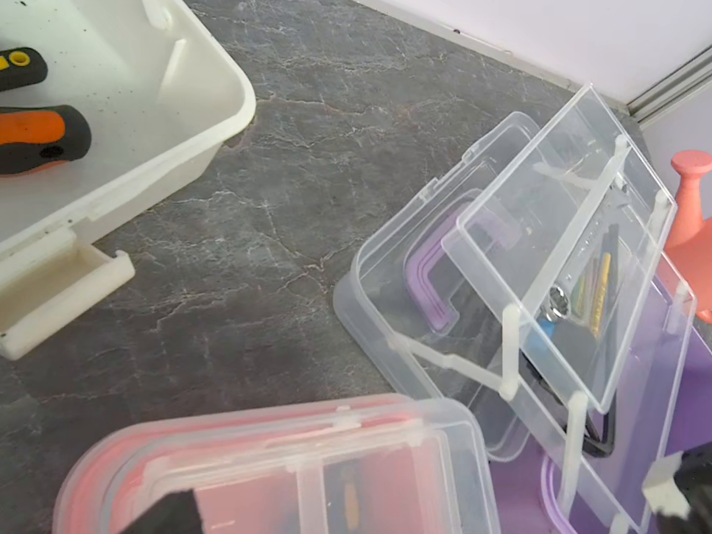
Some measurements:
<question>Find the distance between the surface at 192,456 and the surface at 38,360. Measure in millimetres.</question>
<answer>116 mm</answer>
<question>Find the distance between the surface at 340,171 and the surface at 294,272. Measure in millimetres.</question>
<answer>92 mm</answer>
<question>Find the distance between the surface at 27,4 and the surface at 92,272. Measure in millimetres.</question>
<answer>199 mm</answer>
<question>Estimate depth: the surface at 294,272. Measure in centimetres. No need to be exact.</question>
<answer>34 cm</answer>
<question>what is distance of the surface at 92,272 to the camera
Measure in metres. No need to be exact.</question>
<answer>0.21 m</answer>
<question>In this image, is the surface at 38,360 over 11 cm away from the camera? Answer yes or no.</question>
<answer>yes</answer>
